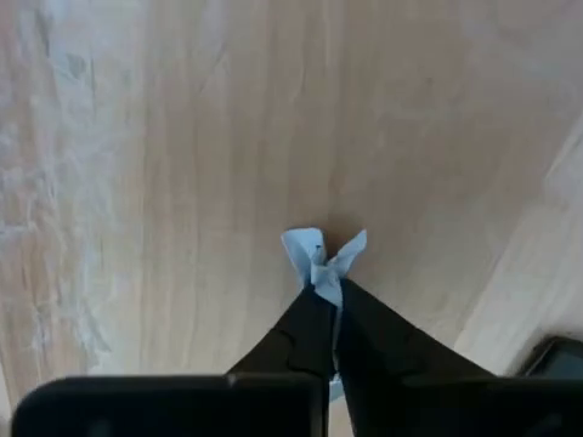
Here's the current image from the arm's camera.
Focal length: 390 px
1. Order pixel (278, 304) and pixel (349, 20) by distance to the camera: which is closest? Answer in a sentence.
When pixel (278, 304) and pixel (349, 20) are compared by distance to the camera, the closer is pixel (349, 20).
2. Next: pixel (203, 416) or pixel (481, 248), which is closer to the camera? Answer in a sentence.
Of pixel (481, 248) and pixel (203, 416), the one nearer the lens is pixel (203, 416).
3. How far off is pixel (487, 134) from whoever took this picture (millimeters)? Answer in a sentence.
Seen from the camera, pixel (487, 134) lies at a depth of 80 mm.
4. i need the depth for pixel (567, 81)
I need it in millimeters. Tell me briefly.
Pixel (567, 81) has a depth from the camera of 75 mm.
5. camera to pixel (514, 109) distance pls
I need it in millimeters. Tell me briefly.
The range from the camera to pixel (514, 109) is 77 mm.
